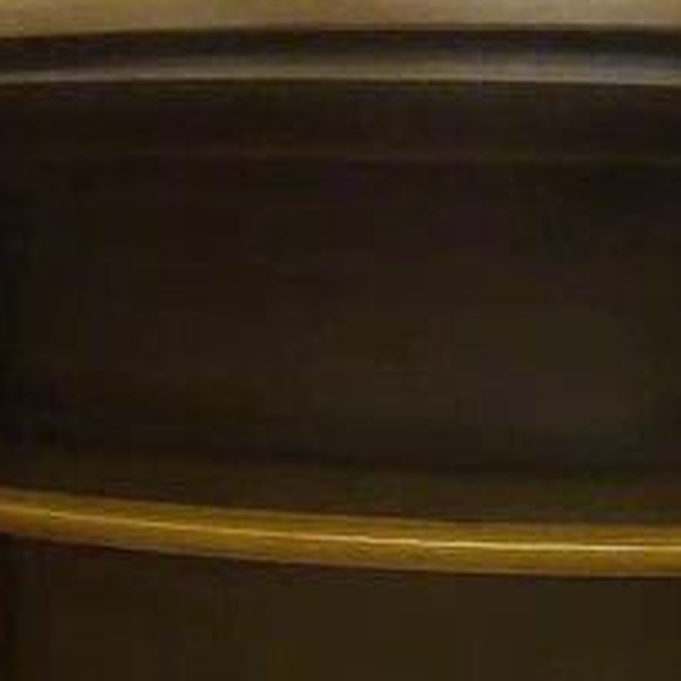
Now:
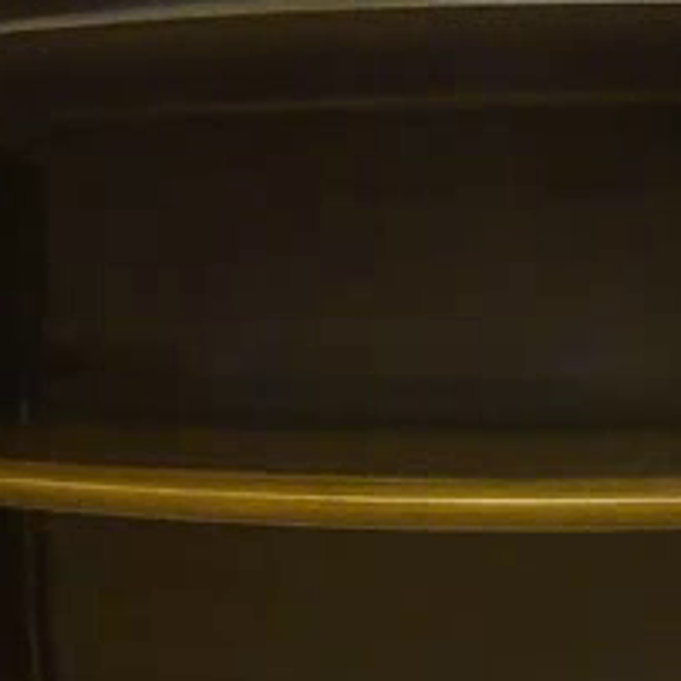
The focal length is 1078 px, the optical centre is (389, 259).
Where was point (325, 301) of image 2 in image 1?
[292, 340]
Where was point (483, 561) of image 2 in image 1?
[435, 594]
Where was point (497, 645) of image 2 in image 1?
[445, 675]
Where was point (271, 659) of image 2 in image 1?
out of view
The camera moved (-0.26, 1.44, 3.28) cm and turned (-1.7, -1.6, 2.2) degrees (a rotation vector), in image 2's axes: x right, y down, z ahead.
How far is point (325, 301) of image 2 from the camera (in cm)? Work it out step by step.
Same point in image 1: (292, 340)
Lens distortion: too large to triangulate
Depth ~ 83.1 cm
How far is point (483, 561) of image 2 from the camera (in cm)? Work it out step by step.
Same point in image 1: (435, 594)
Lens distortion: too large to triangulate
Depth ~ 82.7 cm
